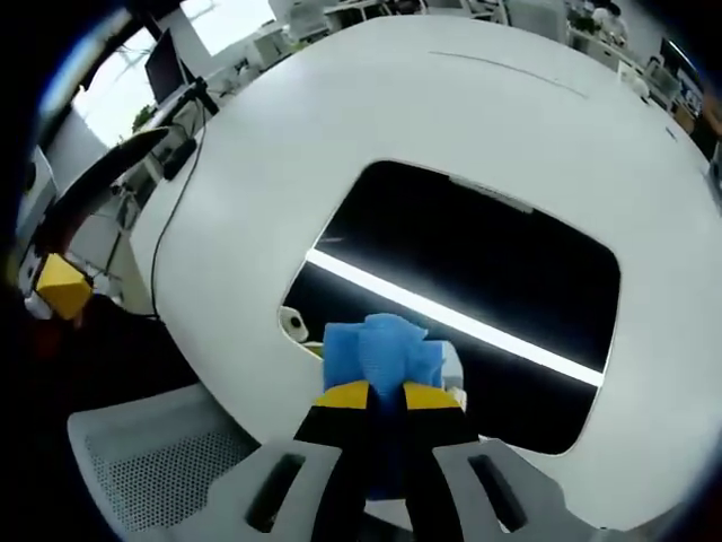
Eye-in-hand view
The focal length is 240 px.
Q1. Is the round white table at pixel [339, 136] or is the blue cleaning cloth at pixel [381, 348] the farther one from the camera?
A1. round white table

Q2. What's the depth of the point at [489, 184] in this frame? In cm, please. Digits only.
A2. 16.3

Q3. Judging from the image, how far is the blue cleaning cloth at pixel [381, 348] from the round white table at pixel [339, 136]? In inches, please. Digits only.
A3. 8.5

